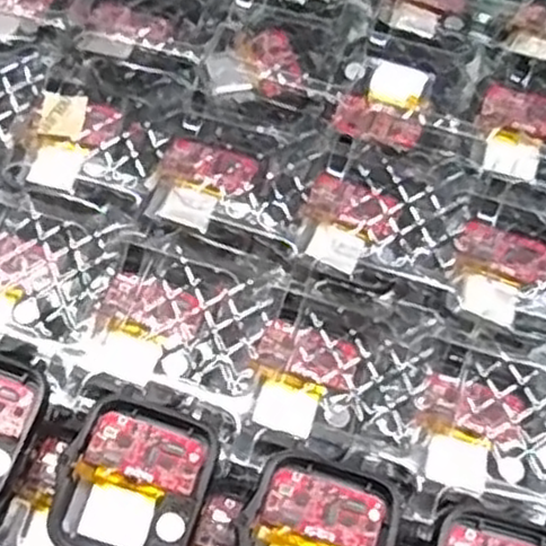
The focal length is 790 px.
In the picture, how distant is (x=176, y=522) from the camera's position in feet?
0.66

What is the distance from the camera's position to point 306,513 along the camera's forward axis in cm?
20.4

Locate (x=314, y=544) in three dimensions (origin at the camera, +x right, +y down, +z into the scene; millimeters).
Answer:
(10, 70, 203)

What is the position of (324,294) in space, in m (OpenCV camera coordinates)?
(0.015, 0.007, 0.243)

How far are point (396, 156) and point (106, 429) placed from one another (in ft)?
0.42

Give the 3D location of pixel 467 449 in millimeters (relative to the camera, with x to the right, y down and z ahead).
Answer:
(56, 51, 231)

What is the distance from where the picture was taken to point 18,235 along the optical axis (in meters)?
0.24

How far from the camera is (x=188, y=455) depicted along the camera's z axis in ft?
0.69

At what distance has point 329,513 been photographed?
204 mm

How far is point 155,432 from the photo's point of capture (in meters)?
0.21

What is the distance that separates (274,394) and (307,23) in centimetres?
14.3

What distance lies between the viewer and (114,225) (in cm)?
24.7

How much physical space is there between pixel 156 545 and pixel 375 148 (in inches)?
5.65

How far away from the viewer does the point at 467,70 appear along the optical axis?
0.949 feet

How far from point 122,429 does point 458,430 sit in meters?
0.10

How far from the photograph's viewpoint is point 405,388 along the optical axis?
23.1 centimetres
